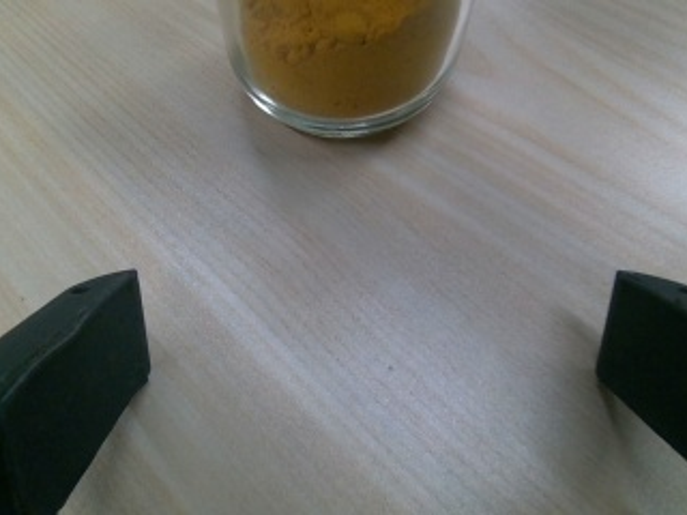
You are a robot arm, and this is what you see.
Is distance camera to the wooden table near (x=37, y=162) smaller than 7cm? Nope
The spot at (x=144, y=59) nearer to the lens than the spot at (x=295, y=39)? Nope
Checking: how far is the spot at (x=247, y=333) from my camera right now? 7.9cm
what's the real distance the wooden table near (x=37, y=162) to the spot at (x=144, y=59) 3.5cm
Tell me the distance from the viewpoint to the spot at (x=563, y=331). 8.1cm
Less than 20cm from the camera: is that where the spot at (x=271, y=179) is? Yep
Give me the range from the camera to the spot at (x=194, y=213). 8.9cm
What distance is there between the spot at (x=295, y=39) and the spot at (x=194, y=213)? 3.7cm
